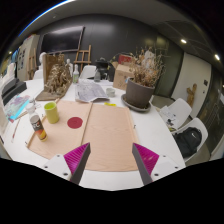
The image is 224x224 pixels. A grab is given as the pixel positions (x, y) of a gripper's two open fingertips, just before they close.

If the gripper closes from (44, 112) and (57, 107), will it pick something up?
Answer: Yes

